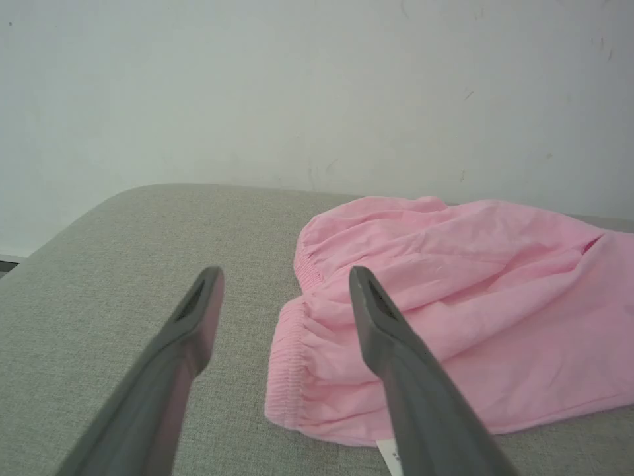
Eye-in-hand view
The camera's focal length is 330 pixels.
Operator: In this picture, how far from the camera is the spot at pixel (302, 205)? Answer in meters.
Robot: 0.412 m
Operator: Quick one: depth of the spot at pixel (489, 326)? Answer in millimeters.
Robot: 219 mm
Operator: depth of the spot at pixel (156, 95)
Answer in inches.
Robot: 21.4 in
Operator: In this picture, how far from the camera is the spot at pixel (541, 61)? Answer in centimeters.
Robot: 47.0 cm
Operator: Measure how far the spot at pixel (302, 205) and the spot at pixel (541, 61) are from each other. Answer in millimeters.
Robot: 408 mm
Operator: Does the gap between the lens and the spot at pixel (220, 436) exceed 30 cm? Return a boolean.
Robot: false
